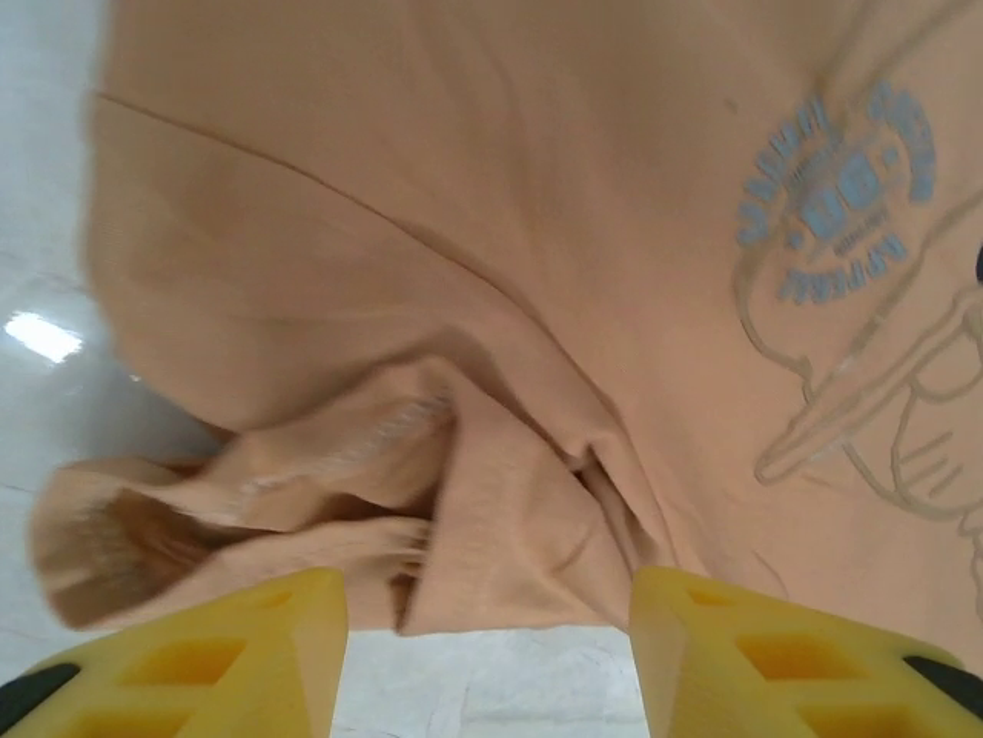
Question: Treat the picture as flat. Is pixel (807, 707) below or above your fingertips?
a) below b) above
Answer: a)

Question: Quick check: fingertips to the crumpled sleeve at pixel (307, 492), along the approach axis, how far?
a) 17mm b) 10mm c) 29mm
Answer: c)

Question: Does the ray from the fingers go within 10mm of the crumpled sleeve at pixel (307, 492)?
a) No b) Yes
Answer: a)

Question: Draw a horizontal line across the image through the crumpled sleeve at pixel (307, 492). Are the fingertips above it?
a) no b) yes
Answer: a)

